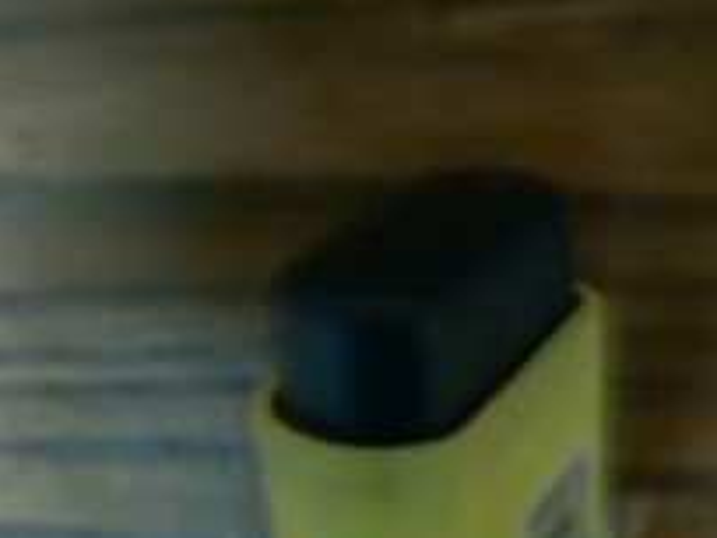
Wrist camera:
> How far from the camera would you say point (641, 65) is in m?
0.075
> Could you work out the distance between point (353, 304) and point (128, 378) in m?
0.032
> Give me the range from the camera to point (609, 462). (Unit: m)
0.087
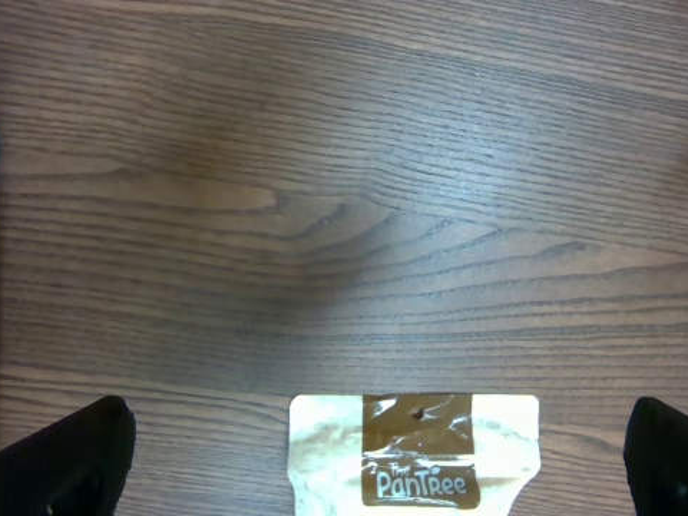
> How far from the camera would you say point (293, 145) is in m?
0.261
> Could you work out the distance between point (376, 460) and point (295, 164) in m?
0.179
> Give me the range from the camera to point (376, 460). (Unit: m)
0.275
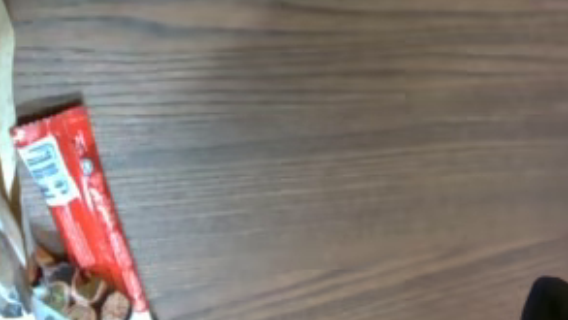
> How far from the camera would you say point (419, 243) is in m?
0.397
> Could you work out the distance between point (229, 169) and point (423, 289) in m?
0.169
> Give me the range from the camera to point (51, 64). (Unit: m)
0.250
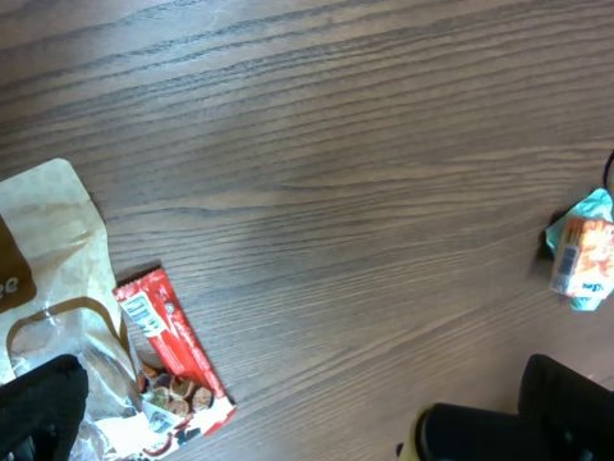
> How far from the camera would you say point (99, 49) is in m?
0.214
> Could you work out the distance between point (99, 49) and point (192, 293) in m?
0.162
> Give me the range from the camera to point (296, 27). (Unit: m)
0.250
